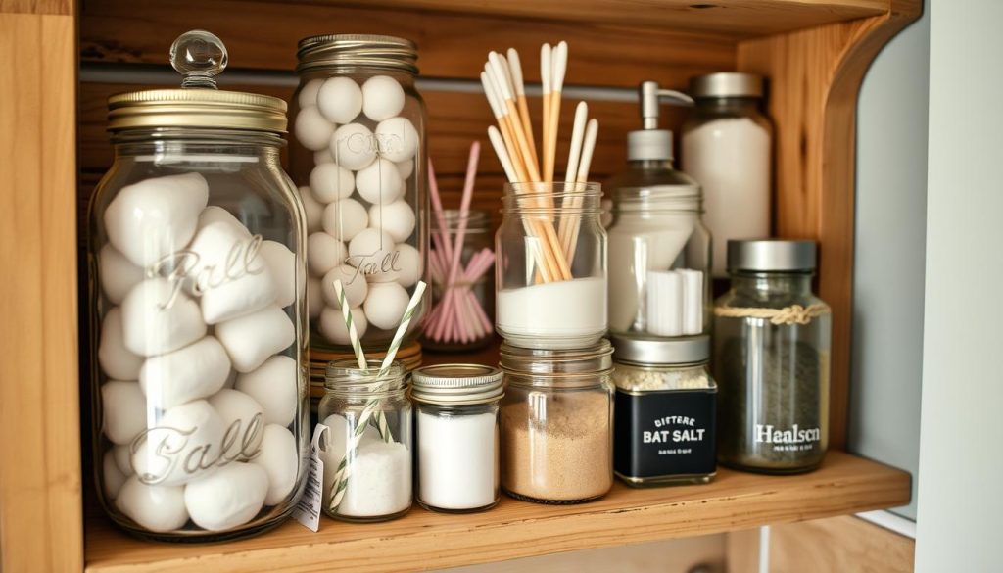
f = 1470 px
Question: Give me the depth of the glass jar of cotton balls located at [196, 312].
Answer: 70.3cm.

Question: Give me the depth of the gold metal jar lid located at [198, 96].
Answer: 70.9cm.

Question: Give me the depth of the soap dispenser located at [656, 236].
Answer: 84.5cm.

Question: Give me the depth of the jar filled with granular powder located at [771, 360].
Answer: 83.9cm.

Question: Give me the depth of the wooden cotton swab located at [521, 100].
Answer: 82.4cm.

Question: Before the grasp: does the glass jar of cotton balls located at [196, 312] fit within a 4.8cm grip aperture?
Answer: No.

